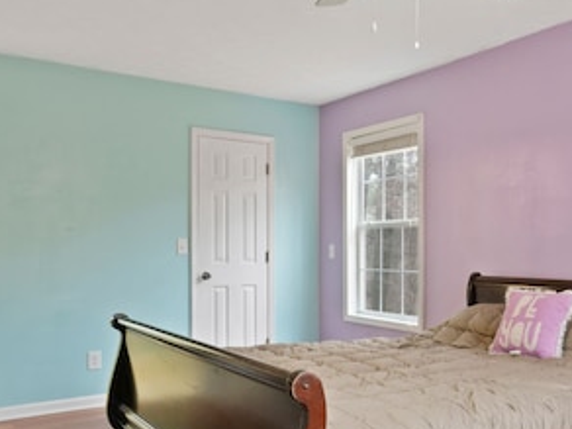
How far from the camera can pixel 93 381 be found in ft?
15.8

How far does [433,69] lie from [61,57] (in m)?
2.62

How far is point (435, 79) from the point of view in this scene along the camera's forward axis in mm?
4510

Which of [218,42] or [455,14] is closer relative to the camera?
[455,14]

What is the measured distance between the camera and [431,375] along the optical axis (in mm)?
2454

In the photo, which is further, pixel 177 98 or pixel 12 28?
pixel 177 98

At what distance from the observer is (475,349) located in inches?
123

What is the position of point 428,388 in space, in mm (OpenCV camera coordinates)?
(520, 635, 2177)

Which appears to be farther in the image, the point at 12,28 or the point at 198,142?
the point at 198,142

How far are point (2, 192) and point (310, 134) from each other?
8.42 ft

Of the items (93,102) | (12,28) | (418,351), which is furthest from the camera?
(93,102)

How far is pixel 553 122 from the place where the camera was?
3.57 metres

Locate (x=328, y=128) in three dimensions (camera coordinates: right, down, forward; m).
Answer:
(0.41, -0.79, 5.79)

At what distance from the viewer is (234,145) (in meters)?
5.47

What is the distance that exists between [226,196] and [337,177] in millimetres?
995

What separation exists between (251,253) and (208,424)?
3514 mm

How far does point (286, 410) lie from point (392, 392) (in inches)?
27.3

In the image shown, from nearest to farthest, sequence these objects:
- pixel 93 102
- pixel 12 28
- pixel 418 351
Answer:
pixel 418 351, pixel 12 28, pixel 93 102

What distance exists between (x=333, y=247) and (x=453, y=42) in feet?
7.56

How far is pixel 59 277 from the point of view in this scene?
4.75 metres

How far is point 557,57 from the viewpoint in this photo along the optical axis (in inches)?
140

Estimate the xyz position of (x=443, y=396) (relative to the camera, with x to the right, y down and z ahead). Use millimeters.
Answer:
(542, 624, 2038)

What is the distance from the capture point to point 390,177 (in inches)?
199
